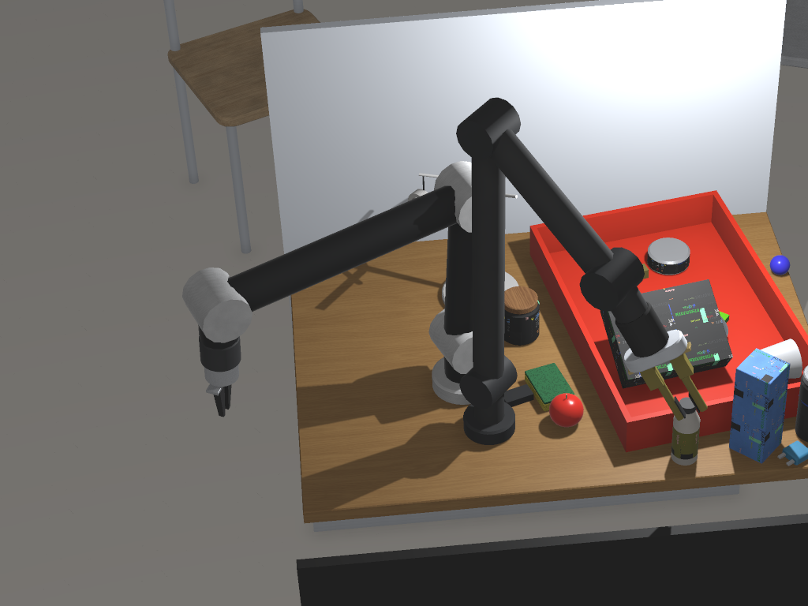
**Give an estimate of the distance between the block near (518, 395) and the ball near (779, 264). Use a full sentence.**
Taking depth into account, the block near (518, 395) and the ball near (779, 264) are 63 centimetres apart.

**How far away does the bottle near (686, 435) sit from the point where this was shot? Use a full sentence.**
Along the camera's viewing axis, the bottle near (686, 435) is 346 centimetres out.

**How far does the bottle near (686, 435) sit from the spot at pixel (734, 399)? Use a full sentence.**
Between the spot at pixel (734, 399) and the bottle near (686, 435), the distance is 11 centimetres.

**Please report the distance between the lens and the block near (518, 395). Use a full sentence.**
The block near (518, 395) has a depth from the camera of 365 centimetres.

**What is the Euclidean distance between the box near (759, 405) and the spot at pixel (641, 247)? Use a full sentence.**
The distance from the box near (759, 405) to the spot at pixel (641, 247) is 65 centimetres.

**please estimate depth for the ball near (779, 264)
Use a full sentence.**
Judging by eye, the ball near (779, 264) is 388 centimetres from the camera.

